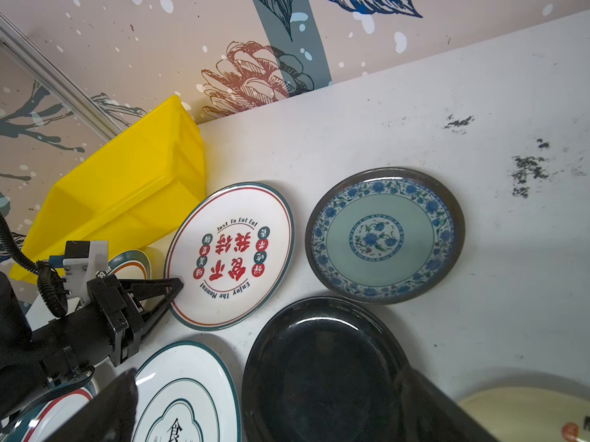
What is the fingertip distance to the black plate at (320, 400)?
Approx. 16.6 centimeters
